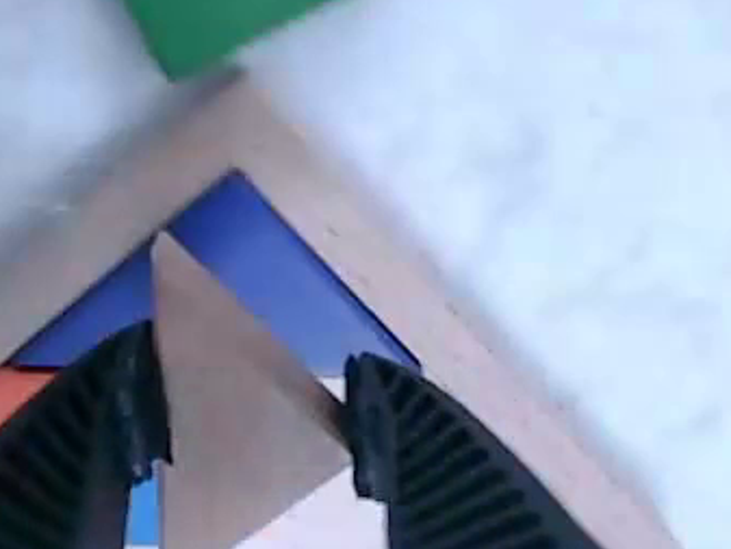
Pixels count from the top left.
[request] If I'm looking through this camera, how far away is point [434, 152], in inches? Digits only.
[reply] 5.9
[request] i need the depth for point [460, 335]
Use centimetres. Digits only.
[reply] 15.7
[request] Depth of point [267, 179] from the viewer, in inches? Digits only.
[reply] 5.7
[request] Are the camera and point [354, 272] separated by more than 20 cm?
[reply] no
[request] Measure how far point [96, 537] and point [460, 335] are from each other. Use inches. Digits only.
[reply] 2.9
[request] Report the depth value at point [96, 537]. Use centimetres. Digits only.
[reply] 9.9
